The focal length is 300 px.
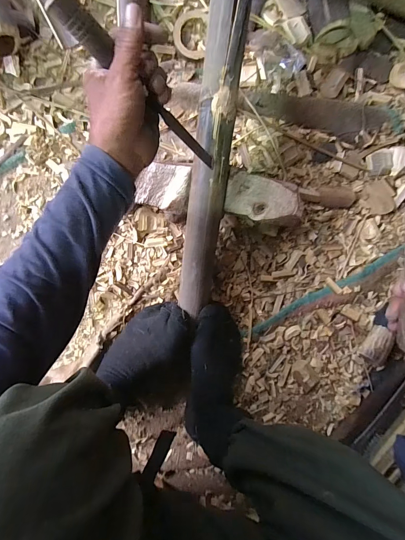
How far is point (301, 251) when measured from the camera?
56.3 cm

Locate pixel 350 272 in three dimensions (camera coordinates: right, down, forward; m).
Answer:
(0.272, 0.003, 0.568)

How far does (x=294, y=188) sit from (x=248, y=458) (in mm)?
384

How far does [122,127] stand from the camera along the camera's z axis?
0.28 m

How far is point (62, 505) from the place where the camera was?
0.429 feet

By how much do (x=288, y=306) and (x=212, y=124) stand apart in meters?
0.34

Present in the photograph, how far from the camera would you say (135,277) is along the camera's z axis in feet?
1.73

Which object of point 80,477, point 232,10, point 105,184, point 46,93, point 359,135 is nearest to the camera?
point 80,477

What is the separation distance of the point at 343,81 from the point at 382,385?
55.6 cm

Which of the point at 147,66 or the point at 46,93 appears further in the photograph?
the point at 46,93

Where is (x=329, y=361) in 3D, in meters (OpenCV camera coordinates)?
(0.240, 0.172, 0.592)

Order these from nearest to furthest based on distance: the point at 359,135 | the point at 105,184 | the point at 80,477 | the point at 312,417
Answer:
the point at 80,477 < the point at 105,184 < the point at 359,135 < the point at 312,417

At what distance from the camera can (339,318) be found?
0.58 m

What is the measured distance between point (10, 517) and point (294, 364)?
1.743ft

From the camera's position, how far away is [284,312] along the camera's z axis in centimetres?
56.2

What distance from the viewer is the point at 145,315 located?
52.5cm

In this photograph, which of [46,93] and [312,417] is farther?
[312,417]

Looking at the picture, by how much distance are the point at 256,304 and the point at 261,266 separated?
73 mm

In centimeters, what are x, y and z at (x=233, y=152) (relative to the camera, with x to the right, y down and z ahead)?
(5.4, -20.3, 51.6)

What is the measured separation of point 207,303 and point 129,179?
0.849ft

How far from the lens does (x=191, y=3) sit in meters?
0.47

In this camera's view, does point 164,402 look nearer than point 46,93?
No

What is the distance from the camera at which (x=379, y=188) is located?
0.55 metres
